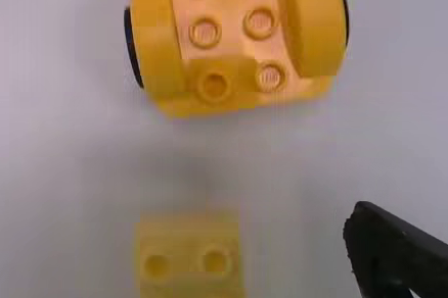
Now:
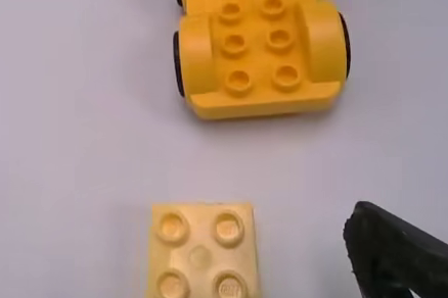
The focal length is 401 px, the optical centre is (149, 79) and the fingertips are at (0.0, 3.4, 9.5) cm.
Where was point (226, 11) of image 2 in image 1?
out of view
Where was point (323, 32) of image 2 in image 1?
[317, 13]
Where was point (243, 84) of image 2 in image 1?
[219, 91]
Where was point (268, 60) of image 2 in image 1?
[247, 50]
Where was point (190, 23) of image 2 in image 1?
[144, 0]
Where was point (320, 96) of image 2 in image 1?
[310, 91]
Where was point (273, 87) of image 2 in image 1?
[255, 88]
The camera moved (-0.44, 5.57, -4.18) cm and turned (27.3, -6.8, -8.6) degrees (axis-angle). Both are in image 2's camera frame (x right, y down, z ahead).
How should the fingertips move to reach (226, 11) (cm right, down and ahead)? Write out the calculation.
Match in image 1: out of view, so can't triangulate
Depth by eye ≈ 15.9 cm
Right of the camera = (x - centre x) · depth / focal length = (226 - 149) · 15.9 / 401 = 3.1 cm
Down from the camera = (y - centre y) · depth / focal length = (11 - 79) · 15.9 / 401 = -2.7 cm
From the fingertips = (right, down, depth) - fingertips = (3.1, -2.7, 15.9) - (0.0, 3.4, 9.5) = (3.1, -6.1, 6.4) cm
If I closed now, would that point be between the fingertips? no
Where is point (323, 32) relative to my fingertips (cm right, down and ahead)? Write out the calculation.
Match in image 1: (317, 13)
Lens distortion: small
Without the rotation = (317, 13) rotated by (-27.3, 6.8, 8.6) degrees = (382, 244)
Parallax in y = 244 - 32 = 212 px
Pixels from centre = 244 - 79 = 165 px
Depth = (focal length · move down - pixels from centre · move ahead) / parallax = (401 · 5.57 - 165 · (-4.18)) / 212 = (2233.57 - (-689.7)) / 212 = 2923.27 / 212 = 13.8 cm
Right of the camera = (x - centre x) · depth / focal length = (323 - 149) · 13.8 / 401 = 6.0 cm
Down from the camera = (y - centre y) · depth / focal length = (32 - 79) · 13.8 / 401 = -1.6 cm
From the fingertips = (right, down, depth) - fingertips = (6.0, -1.6, 13.8) - (0.0, 3.4, 9.5) = (6.0, -5.0, 4.3) cm
If I closed now, would that point be between the fingertips? no
